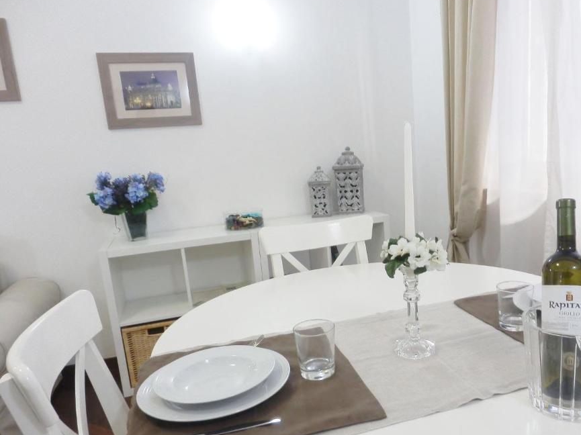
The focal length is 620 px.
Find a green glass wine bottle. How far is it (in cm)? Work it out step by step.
Pixel: (567, 313)
Edges: (567, 198), (567, 404)
Size in the image = 404 - 198 = 206 px
True size ≈ 30.7 cm
Depth = focal length × true size / size in the image = 620 × 30.7 / 206 = 92.4 cm
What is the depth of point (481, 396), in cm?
100.9
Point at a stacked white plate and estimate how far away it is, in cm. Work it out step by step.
Pixel: (213, 383)
Edges: (136, 401), (287, 365)
Size in the image = √((287 - 136)² + (401 - 365)²) = 155 px
True size ≈ 27.0 cm
Depth = focal length × true size / size in the image = 620 × 27.0 / 155 = 108.0 cm
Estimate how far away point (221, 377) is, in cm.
110.6
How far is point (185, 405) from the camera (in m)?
1.007
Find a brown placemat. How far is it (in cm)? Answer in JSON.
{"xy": [285, 403], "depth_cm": 101.8}
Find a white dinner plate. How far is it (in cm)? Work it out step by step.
Pixel: (211, 408)
Edges: (139, 408), (285, 383)
Size in the image = √((285 - 139)² + (408 - 383)²) = 148 px
True size ≈ 24.2 cm
Depth = focal length × true size / size in the image = 620 × 24.2 / 148 = 101.4 cm
